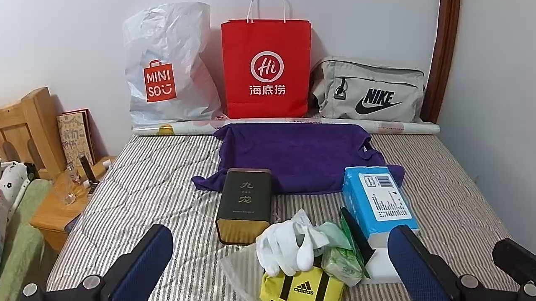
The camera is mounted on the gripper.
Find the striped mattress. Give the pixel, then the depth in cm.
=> x=152, y=193, 46.3 cm
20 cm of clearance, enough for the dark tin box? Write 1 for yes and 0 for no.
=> 1
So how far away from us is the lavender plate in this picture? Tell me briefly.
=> I can't see the lavender plate here.
